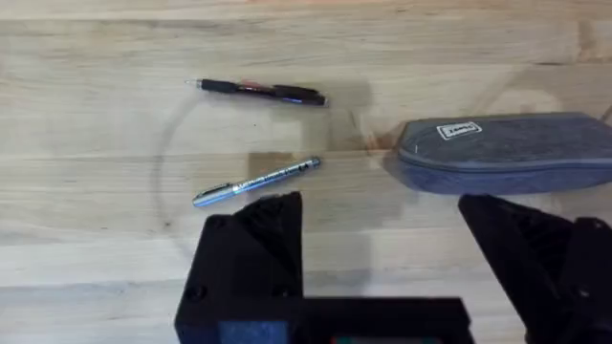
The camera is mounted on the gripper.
(1) How far back from the lens is the point at [84, 289]? I need it in millimeters.
Solution: Roughly 384 mm.
(2) Tell me the distance from the viewpoint to the grey-blue bag seen at [507, 154]. I need it in millimeters.
Solution: Roughly 300 mm.
(3) Depth reading at the black pen seen at [260, 91]? I need it in millimeters.
Solution: Roughly 361 mm.
(4) does the point at [501, 168] sit further than 200 mm away from the lens
Return a boolean.
Solution: True
(5) Please tell me the depth of the silvery pen seen at [256, 182] as seen from the camera. I need it in millimeters.
Solution: Roughly 375 mm.
(6) The grey-blue bag seen at [507, 154] and the silvery pen seen at [256, 182]: distance? I need it in millimeters.
Solution: Roughly 240 mm.
